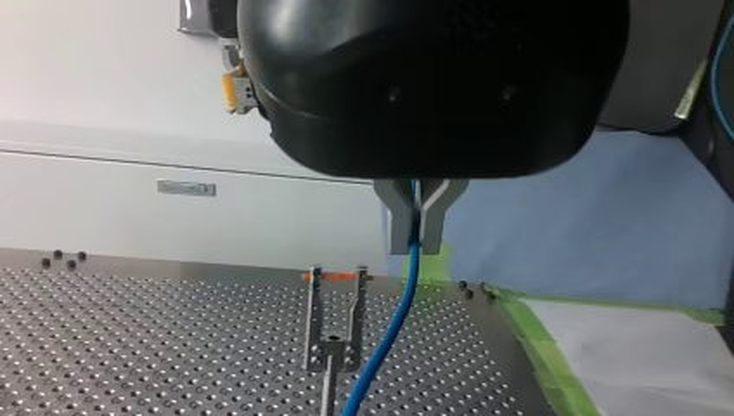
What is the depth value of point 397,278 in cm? 73.0 centimetres.
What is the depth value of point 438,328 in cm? 59.2 centimetres.
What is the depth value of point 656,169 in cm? 106.2 centimetres.
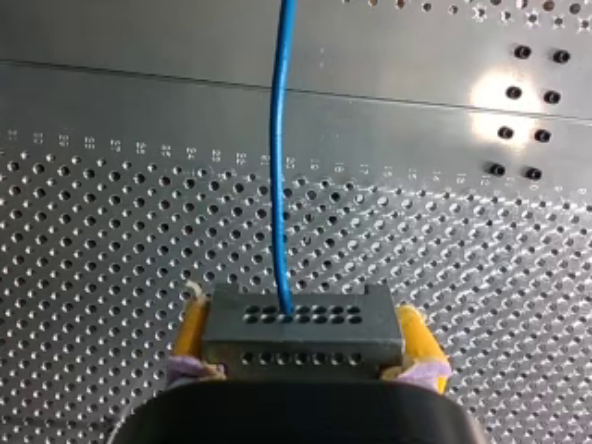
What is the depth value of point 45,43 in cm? 42.3 centimetres.
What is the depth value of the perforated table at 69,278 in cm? 47.5 centimetres.
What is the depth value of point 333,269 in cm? 47.6 centimetres.
